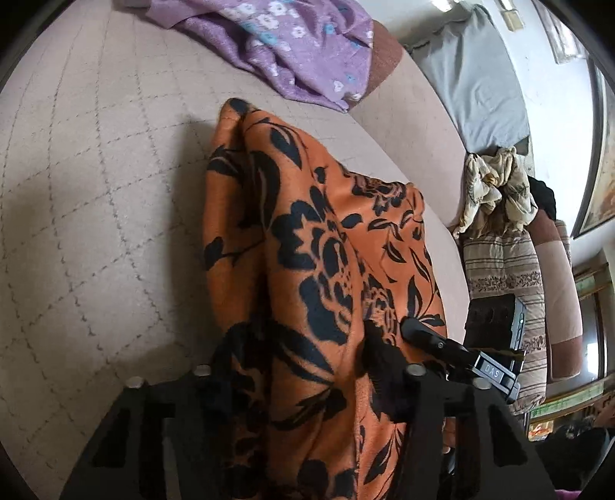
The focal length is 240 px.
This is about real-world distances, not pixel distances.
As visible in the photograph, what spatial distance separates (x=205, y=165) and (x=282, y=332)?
117mm

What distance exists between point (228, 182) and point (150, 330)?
0.076 metres

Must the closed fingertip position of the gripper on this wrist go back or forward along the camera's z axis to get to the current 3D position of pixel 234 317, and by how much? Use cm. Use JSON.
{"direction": "back", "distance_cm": 4.2}

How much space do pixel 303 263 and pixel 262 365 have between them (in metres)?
0.042

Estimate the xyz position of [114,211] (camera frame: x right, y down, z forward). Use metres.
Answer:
(-0.094, -0.025, 0.086)

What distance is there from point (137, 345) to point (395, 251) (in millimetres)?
203

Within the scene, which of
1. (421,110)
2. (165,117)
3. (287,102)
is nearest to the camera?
(165,117)

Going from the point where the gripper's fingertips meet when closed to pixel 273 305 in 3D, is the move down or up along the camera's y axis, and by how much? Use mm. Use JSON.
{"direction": "up", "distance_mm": 19}

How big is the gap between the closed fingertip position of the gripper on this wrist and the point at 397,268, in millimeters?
107

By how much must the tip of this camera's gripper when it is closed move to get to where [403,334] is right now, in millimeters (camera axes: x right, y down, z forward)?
(82, 24, 47)

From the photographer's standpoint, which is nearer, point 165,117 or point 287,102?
point 165,117

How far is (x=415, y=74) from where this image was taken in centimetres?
38.0

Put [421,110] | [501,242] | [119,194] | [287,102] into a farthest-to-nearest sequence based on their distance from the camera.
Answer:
[501,242], [421,110], [287,102], [119,194]

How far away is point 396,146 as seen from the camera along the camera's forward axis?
49.8 centimetres

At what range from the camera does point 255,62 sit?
18.5 cm

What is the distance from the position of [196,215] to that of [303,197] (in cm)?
6.8

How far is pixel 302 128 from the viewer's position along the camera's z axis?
0.771 feet

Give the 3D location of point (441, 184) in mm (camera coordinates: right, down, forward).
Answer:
(413, -240, 601)

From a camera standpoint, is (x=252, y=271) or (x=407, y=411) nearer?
(x=407, y=411)

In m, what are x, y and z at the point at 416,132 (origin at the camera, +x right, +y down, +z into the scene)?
(0.271, -0.317, 0.465)

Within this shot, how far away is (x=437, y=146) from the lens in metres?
0.501

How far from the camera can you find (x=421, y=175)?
57.3 cm

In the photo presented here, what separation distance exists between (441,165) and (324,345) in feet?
2.221

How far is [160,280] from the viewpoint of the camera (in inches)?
3.82

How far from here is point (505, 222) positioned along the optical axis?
2.196 ft

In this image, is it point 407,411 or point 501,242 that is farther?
point 501,242

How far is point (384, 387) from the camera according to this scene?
0.236 ft
